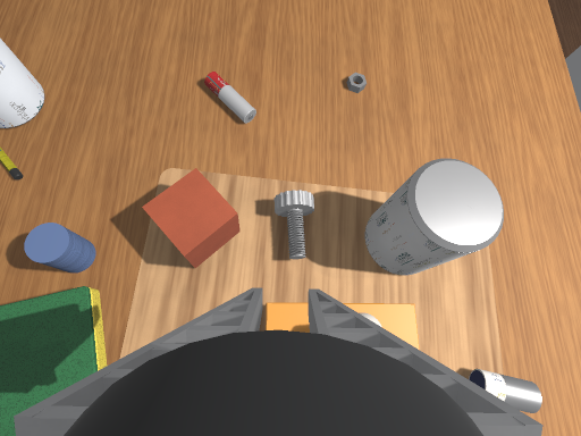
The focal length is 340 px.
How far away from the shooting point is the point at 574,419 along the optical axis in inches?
12.40

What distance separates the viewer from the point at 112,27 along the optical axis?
0.401 m

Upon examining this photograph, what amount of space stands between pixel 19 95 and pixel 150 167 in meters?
0.133

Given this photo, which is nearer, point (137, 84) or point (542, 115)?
point (137, 84)

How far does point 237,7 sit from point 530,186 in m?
0.410

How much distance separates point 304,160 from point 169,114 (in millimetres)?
155

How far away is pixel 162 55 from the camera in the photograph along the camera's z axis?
39.6 cm

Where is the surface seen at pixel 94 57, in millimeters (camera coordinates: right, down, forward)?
(-220, -181, 386)

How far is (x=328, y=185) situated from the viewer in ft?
1.196

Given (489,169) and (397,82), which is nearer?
(489,169)

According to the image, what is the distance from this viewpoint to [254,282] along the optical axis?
0.325 m

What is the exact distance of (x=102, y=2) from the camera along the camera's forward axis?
41.1cm

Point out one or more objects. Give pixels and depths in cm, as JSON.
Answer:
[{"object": "nut", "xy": [359, 80], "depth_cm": 40.8}, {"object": "block", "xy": [194, 217], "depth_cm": 28.2}, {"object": "can", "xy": [435, 218], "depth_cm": 24.3}, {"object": "battery", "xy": [510, 390], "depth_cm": 29.2}, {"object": "sponge", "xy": [47, 348], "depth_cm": 26.8}, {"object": "cylinder", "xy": [59, 248], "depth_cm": 27.0}]

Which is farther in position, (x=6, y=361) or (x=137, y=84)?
(x=137, y=84)

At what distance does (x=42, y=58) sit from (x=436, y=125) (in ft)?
1.479

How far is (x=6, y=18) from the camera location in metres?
0.391

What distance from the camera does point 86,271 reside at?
0.313 m

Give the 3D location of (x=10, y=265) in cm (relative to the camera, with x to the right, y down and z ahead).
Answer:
(-25.1, 4.2, 30.8)
